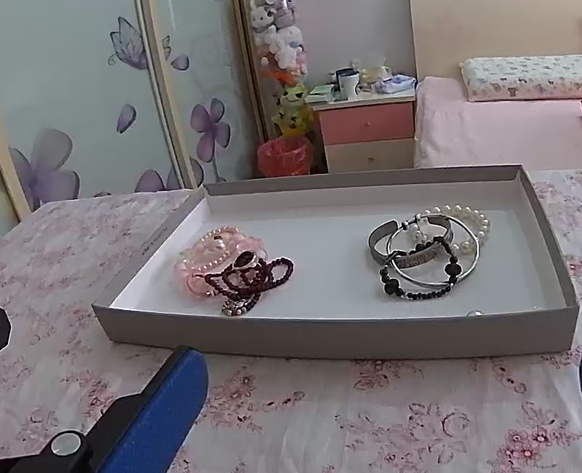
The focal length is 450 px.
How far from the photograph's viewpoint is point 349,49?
214.9 cm

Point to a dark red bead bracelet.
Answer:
(251, 276)

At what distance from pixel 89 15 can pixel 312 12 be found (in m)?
1.255

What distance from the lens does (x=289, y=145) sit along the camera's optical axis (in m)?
2.201

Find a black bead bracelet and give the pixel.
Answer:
(418, 287)

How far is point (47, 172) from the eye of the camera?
43.57 inches

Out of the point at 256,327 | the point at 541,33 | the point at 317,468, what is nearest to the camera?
the point at 317,468

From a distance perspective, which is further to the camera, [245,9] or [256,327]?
[245,9]

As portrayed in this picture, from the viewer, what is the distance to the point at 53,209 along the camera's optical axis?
642 millimetres

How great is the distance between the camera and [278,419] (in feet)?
0.774

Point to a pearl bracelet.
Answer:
(469, 217)

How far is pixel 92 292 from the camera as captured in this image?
0.399 metres

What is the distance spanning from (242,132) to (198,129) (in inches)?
17.41

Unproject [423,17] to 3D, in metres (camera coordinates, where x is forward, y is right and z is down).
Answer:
(1.897, 0.591, -1.053)

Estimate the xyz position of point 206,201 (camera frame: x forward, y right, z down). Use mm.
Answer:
(477, -92, -36)

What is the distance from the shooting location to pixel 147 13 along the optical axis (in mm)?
1447

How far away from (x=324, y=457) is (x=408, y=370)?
0.237 ft

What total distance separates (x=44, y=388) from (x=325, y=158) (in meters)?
2.041

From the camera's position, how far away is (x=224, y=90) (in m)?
2.065

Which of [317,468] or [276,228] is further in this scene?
[276,228]

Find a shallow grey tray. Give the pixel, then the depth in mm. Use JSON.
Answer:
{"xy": [324, 331], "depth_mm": 251}
